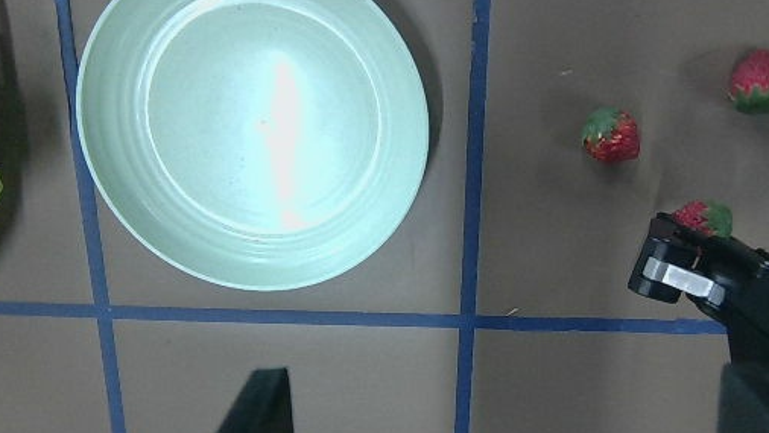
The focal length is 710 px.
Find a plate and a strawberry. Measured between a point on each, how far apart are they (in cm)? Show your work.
Plate: pixel (253, 110), depth ≈ 41.9 cm
Strawberry: pixel (760, 81), depth ≈ 39.2 cm
Difference across the image ≈ 28.8 cm
Depth difference = 41.9 − 39.2 = 2.7 cm
Distance = √(difference across the image² + depth difference²) = √(28.8² + 2.7²) = 28.9 cm
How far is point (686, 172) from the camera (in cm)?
43.6
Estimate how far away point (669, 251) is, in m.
0.357
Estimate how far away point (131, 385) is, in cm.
48.5
